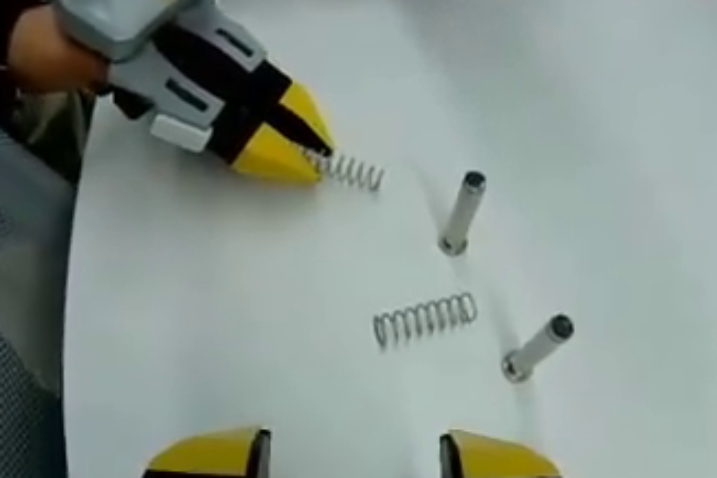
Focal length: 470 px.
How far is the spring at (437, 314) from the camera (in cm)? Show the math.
Physical size ≈ 5.7 cm
Endpoints: (374, 333), (474, 303)
Apparent size = √((474 - 374)² + (333 - 303)²) = 104 px
Distance = focal length · physical size / apparent size = 470 · 5.7 / 104 = 25.8 cm
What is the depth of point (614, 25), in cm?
42.3
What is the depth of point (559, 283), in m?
0.254
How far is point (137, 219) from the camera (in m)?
0.276
